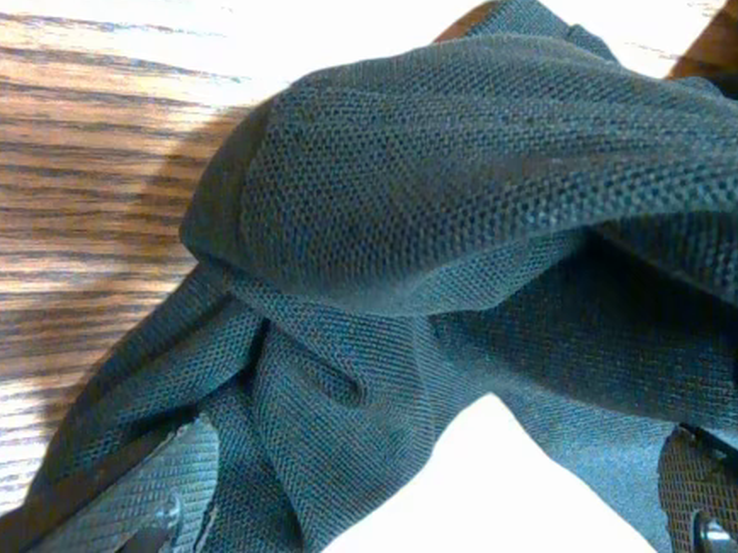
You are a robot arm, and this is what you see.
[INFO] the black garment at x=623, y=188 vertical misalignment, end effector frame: Up: 2 inches
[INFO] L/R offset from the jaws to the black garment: Right: 1 inch
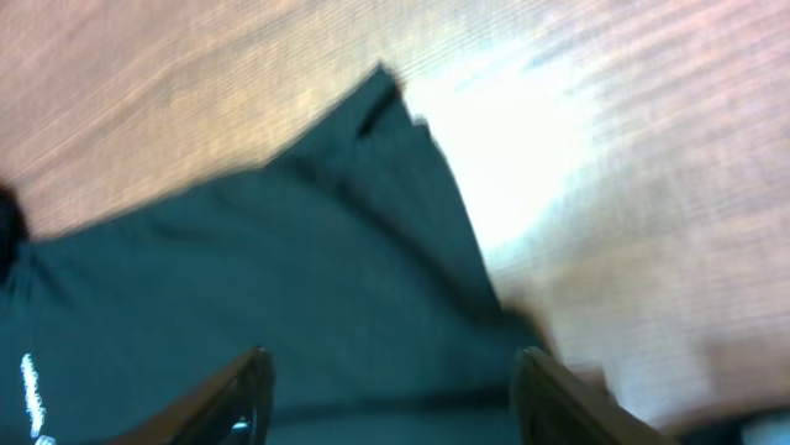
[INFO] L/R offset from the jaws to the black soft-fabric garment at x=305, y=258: Left: 2 inches
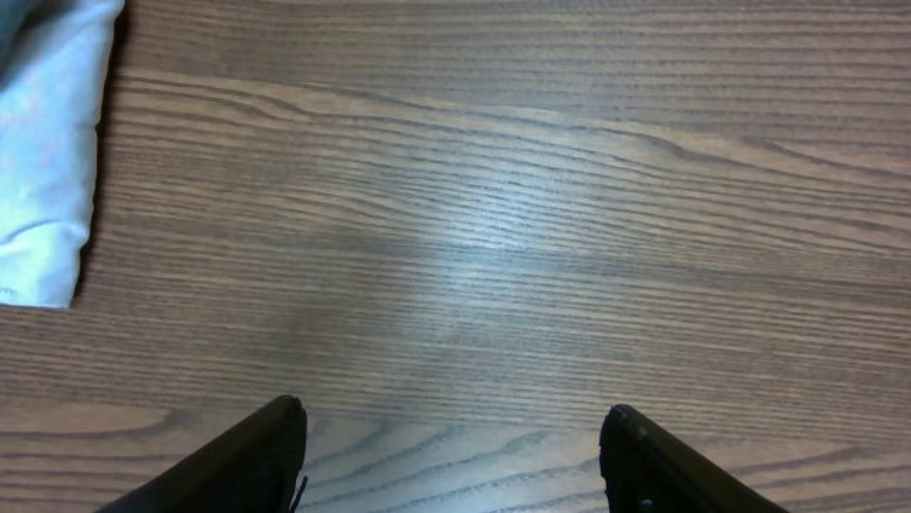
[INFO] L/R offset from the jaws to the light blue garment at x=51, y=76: Left: 6 inches
